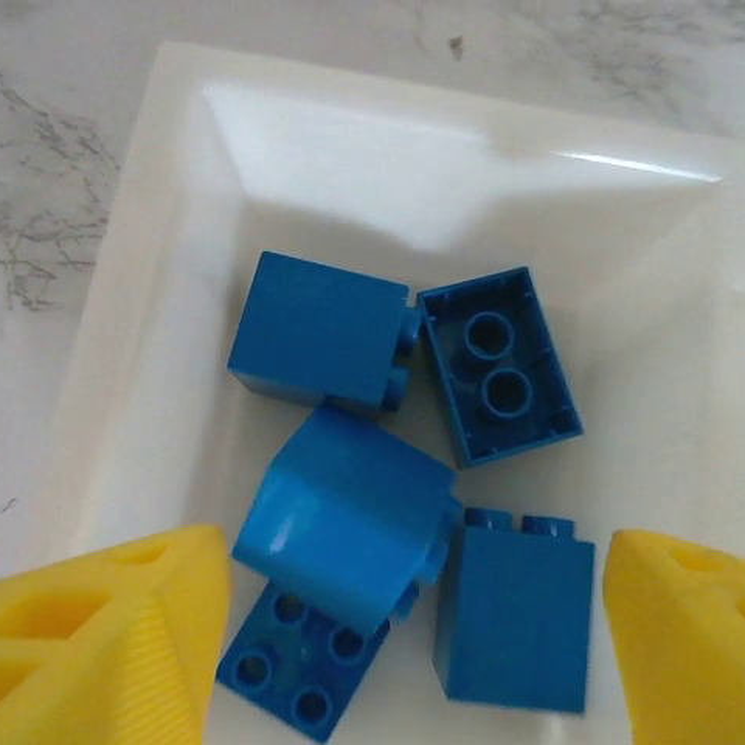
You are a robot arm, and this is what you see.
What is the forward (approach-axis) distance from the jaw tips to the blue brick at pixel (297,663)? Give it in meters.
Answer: Along where the gripper points, the separation between its tips and the blue brick at pixel (297,663) is 0.021 m.
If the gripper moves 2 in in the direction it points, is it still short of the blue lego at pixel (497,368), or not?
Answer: yep
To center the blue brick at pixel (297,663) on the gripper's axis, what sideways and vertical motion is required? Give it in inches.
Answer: Aligning the claw with the blue brick at pixel (297,663) in the gripper frame takes 1.1 in to the left and 2.3 in down.
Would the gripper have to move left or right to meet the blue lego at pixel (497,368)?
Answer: The blue lego at pixel (497,368) is positioned to the gripper's right.
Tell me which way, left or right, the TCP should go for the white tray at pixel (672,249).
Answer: Horizontally, the white tray at pixel (672,249) is offset from the gripper to the right.
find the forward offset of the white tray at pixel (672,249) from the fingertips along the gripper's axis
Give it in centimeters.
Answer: The gripper's remaining advance to be level with the white tray at pixel (672,249) is 6.0 cm.
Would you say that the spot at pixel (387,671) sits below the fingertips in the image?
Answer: Yep.
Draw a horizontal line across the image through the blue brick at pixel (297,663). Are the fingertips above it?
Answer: Yep.
